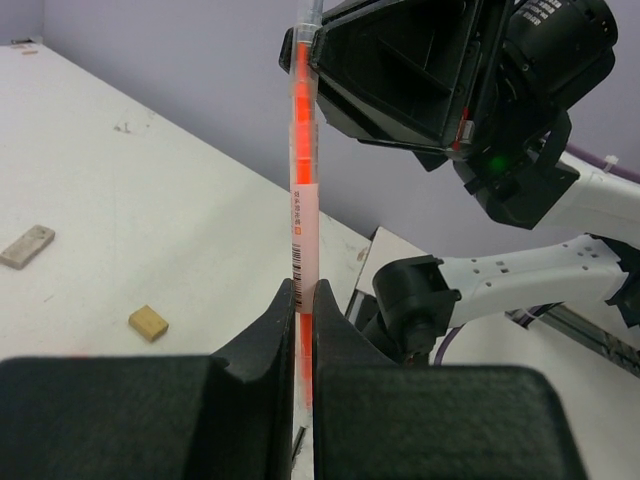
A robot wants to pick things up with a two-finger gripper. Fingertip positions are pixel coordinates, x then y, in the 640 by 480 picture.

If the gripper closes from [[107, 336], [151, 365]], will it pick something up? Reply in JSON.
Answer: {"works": false, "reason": "misses"}

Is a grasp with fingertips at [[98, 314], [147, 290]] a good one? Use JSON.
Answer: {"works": false, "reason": "misses"}

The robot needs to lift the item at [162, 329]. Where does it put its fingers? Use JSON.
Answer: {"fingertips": [[129, 339], [164, 314]]}

